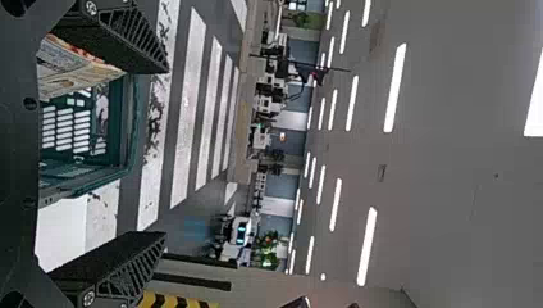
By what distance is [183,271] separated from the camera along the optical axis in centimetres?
285.3

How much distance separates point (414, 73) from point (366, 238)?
2436 millimetres

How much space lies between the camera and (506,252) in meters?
1.794

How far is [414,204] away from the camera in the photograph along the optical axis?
3.045m

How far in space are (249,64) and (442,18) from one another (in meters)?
4.216

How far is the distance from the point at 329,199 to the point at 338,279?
228.0 cm

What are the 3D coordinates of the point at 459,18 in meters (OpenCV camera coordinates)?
(1.852, -1.325, 2.717)

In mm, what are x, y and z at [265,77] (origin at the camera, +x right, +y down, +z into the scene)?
(-191, -2413, 8939)

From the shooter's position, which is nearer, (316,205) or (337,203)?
(337,203)

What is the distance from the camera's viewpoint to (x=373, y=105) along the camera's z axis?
4905 millimetres

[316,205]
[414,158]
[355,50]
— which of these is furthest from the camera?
[316,205]

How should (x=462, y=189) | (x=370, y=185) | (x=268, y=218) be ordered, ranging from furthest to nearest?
1. (x=268, y=218)
2. (x=370, y=185)
3. (x=462, y=189)

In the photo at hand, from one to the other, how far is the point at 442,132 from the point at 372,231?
1949 millimetres

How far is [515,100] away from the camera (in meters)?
1.907

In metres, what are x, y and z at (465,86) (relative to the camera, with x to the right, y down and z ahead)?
(1.737, -0.592, 2.465)

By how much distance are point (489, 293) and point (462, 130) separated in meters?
1.287

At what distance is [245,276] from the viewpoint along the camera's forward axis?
2887 mm

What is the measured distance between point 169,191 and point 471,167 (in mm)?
2901

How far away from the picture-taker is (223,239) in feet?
20.667

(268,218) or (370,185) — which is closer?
(370,185)

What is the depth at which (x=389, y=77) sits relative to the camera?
4.326 metres

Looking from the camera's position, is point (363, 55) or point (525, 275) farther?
point (363, 55)

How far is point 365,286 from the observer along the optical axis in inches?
117.51
